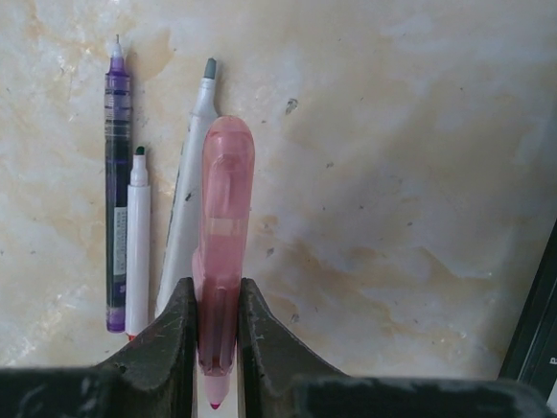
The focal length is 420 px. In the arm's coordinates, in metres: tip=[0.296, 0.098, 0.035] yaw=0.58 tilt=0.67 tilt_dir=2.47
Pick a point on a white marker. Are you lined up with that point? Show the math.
White marker: pixel (138, 238)
Spot straight below the gripper: (237, 265)
Offset right in the picture ≈ -0.041 m
Offset up in the picture ≈ 0.011 m
Picture right, in the arm's axes = (cos(yaw), sin(yaw)) = (cos(0.58), sin(0.58)) = (0.836, 0.548)
Picture up, in the arm's axes = (-sin(yaw), cos(yaw)) = (-0.548, 0.836)
Move = offset right × picture right + offset up × picture up = -0.041 × (0.836, 0.548) + 0.011 × (-0.548, 0.836) = (-0.040, -0.013) m
Target = tip + move = (0.296, 0.098) + (-0.040, -0.013) = (0.256, 0.085) m
Distance to move = √((-0.040)² + (-0.013)²) = 0.042 m
Lined up (within 0.02 m)? 0.042 ≥ 0.02, so no
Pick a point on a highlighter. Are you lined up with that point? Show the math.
Highlighter: pixel (228, 150)
Spot straight below the gripper: (237, 265)
Offset right in the picture ≈ 0.013 m (measured parallel to the ground, though from here the point appears left of the landing spot)
Offset up in the picture ≈ 0.050 m
Picture right, in the arm's axes = (cos(yaw), sin(yaw)) = (cos(0.58), sin(0.58)) = (0.836, 0.548)
Picture up, in the arm's axes = (-sin(yaw), cos(yaw)) = (-0.548, 0.836)
Move = offset right × picture right + offset up × picture up = 0.013 × (0.836, 0.548) + 0.050 × (-0.548, 0.836) = (-0.017, 0.049) m
Target = tip + move = (0.296, 0.098) + (-0.017, 0.049) = (0.279, 0.147) m
Distance to move = √((-0.017)² + 0.049²) = 0.052 m
Lined up (within 0.02 m)? 0.052 ≥ 0.02, so no
